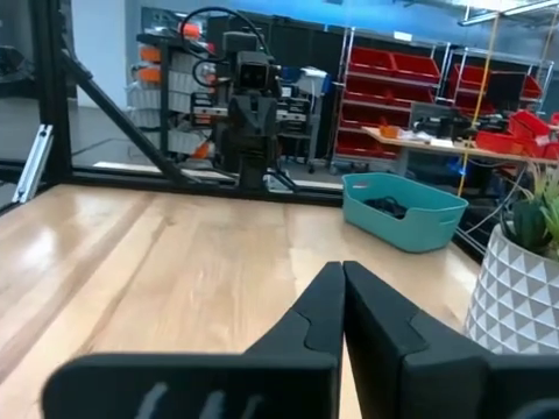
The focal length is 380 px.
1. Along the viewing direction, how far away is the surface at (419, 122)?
Approx. 268.9 cm
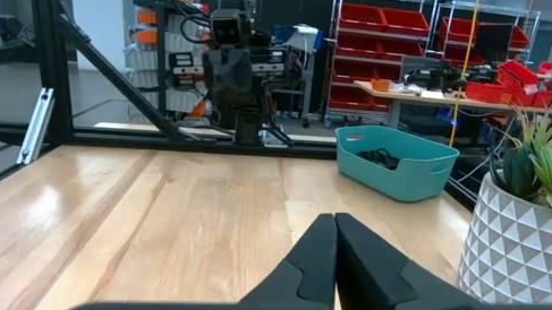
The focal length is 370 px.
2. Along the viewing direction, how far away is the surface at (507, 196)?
Approx. 30.3 cm
